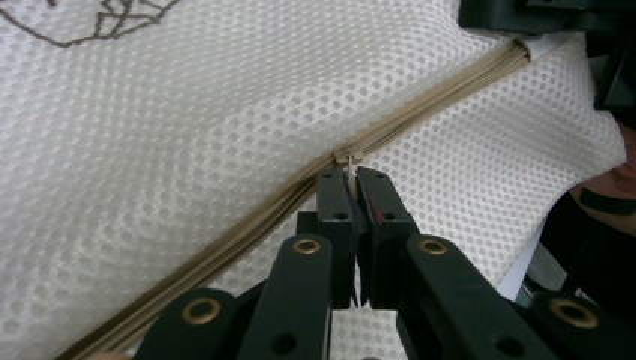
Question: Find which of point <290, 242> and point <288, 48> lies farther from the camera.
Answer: point <288, 48>

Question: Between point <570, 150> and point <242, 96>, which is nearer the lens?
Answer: point <242, 96>

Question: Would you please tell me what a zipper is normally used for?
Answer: It is used to join or separate two edges of fabric.

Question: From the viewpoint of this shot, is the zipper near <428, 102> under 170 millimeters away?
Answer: yes

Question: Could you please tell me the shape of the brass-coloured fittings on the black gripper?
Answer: Round, like small rings.

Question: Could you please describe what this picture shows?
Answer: A black gripper is holding the pull of a beige zipper on white, mesh-textured fabric.

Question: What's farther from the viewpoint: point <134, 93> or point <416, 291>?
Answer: point <134, 93>

